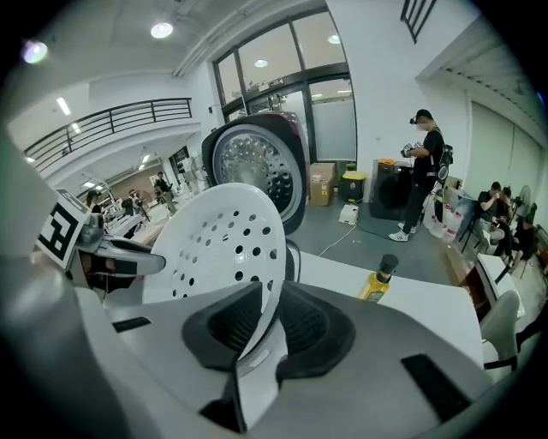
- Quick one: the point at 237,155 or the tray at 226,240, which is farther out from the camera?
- The point at 237,155
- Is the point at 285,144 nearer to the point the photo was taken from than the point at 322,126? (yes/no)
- Yes
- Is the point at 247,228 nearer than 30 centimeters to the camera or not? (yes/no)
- Yes
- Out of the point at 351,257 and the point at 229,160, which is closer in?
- The point at 229,160
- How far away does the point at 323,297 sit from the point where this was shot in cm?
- About 7.3 centimeters
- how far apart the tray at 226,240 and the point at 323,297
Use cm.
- About 13.2 centimeters
